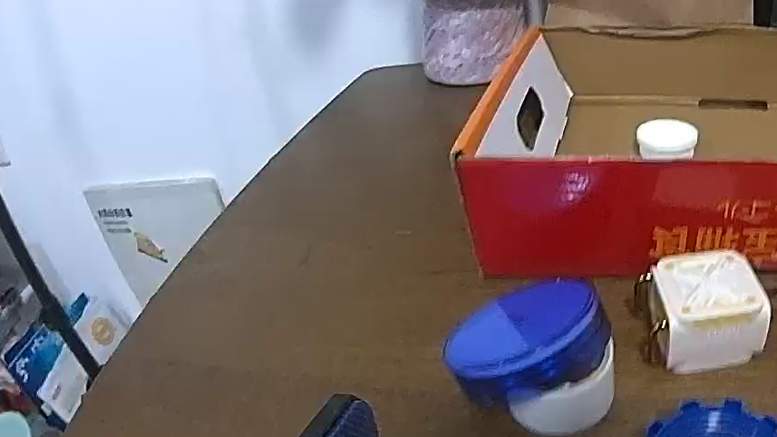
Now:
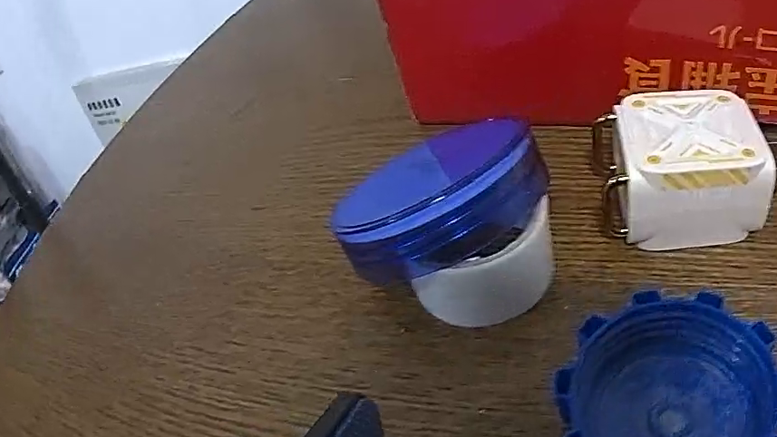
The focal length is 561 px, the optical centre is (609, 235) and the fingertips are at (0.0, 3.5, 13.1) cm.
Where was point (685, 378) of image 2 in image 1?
out of view
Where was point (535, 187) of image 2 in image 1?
[603, 336]
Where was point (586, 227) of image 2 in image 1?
[632, 358]
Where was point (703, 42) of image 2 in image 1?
[711, 212]
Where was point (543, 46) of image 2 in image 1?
[590, 220]
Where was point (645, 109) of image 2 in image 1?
[675, 270]
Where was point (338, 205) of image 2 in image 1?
[445, 348]
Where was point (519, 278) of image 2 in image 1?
[593, 399]
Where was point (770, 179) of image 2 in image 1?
[767, 317]
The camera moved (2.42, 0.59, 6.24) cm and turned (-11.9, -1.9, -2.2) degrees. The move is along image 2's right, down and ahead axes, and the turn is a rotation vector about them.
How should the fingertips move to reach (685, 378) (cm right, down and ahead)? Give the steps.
Match in image 1: out of view, so can't triangulate
Estimated depth ~ 13.4 cm
Right of the camera = (x - centre x) * depth / focal length = (685 - 609) * 13.4 / 561 = 1.8 cm
Down from the camera = (y - centre y) * depth / focal length = (378 - 235) * 13.4 / 561 = 3.4 cm
Offset = (right, down, depth) - fingertips = (1.8, 3.4, 13.4) - (0.0, 3.5, 13.1) = (1.8, -0.1, 0.3) cm
Is that point where the fingertips would close? yes
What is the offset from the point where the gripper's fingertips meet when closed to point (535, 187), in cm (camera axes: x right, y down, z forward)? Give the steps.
Match in image 1: (603, 336)
Lens distortion: small
Without the rotation = (603, 336) rotated by (11.9, 1.9, 2.2) degrees = (620, 218)
Shift in x = 620 - 535 = 85 px
Pixels from centre = 620 - 609 = 11 px
Depth = (focal length * move right - pixels from centre * move ahead) / shift = (561 * 2.42 - 11 * 6.24) / 85 = (1357.62 - 68.64) / 85 = 1288.98 / 85 = 15.2 cm
Right of the camera = (x - centre x) * depth / focal length = (535 - 609) * 15.2 / 561 = -2.0 cm
Down from the camera = (y - centre y) * depth / focal length = (187 - 235) * 15.2 / 561 = -1.3 cm
Offset = (right, down, depth) - fingertips = (-2.0, -1.3, 15.2) - (0.0, 3.5, 13.1) = (-2.0, -4.8, 2.1) cm
Is that point where the fingertips would close? no
